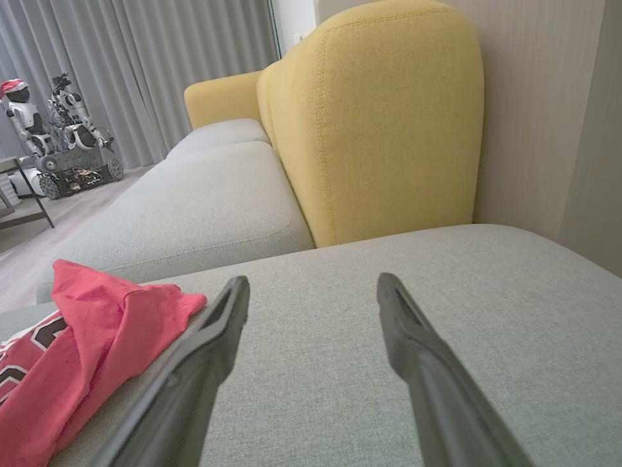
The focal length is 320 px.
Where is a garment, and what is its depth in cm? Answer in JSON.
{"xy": [4, 412], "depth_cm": 20.5}
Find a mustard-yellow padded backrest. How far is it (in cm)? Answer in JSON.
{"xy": [373, 99], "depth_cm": 48.3}
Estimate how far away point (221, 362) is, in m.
0.083
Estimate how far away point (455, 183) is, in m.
0.571
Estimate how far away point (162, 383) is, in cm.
6.9
